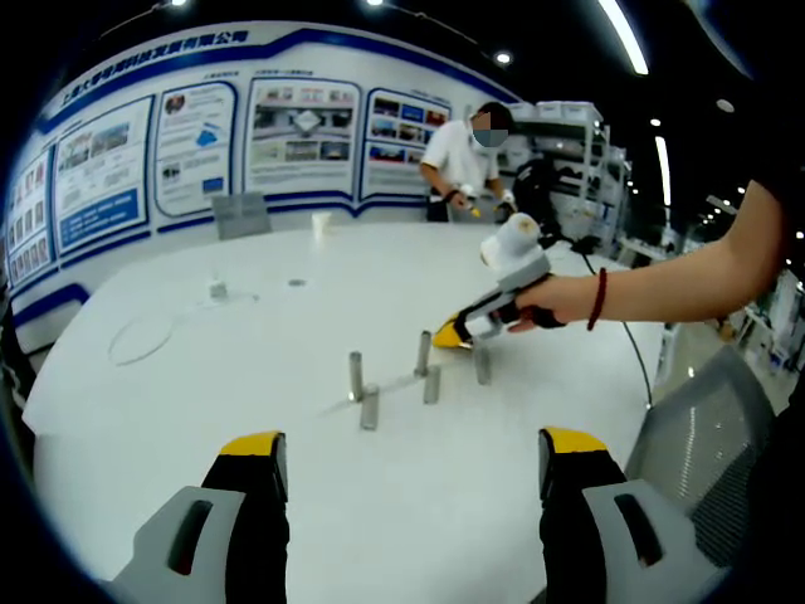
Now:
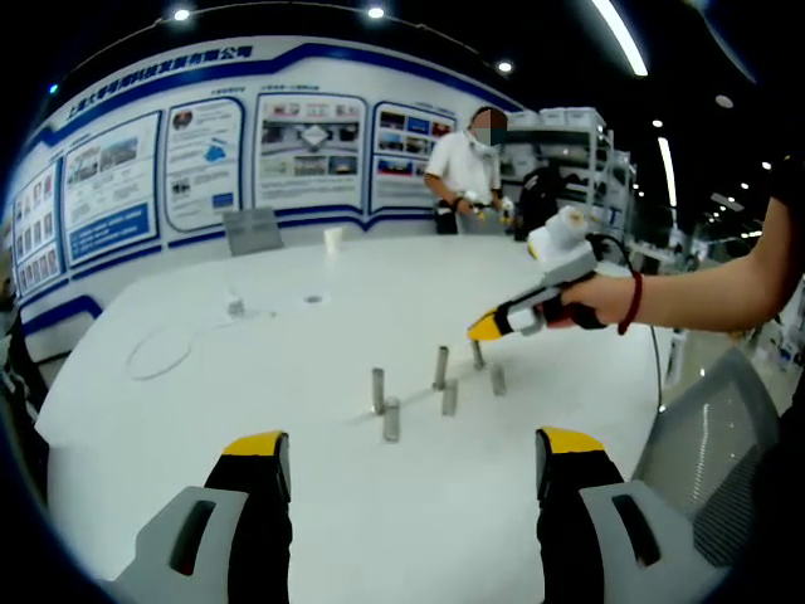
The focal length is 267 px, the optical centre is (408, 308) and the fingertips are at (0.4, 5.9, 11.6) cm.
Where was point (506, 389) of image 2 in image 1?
[491, 378]
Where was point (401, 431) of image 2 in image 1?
[381, 419]
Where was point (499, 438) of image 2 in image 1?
[486, 428]
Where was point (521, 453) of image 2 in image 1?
[510, 445]
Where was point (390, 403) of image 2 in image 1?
[369, 390]
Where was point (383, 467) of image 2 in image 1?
[364, 457]
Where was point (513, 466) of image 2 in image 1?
[500, 458]
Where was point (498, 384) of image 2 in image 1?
[483, 372]
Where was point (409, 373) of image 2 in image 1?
[389, 357]
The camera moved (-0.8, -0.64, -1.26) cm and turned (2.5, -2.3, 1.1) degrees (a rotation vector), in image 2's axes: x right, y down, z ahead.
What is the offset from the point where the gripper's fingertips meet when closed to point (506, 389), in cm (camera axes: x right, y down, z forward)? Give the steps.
Same point in image 1: (491, 378)
Lens distortion: small
With the camera's turn undone = (491, 378) rotated by (-2.5, 2.3, -1.1) degrees = (506, 390)
Shift in y = 390 - 389 = 1 px, too small to triangulate
Depth by eye: about 31.9 cm
Right of the camera: about 12.7 cm
Down from the camera: about 10.6 cm
Offset = (right, down, depth) - fingertips = (12.7, 10.6, 31.9) - (0.4, 5.9, 11.6) = (12.3, 4.7, 20.3) cm
If I closed now, would that point be between the fingertips? no
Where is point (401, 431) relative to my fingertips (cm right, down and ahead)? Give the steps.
Same point in image 1: (381, 419)
Lens distortion: small
With the camera's turn undone = (381, 419) rotated by (-2.5, 2.3, -1.1) degrees = (394, 433)
Shift in x = 394 - 401 = -7 px, too small to triangulate
Depth by eye: about 25.6 cm
Right of the camera: about -0.7 cm
Down from the camera: about 12.8 cm
Offset = (right, down, depth) - fingertips = (-0.7, 12.8, 25.6) - (0.4, 5.9, 11.6) = (-1.1, 6.9, 14.0) cm
If I closed now, would that point be between the fingertips? no
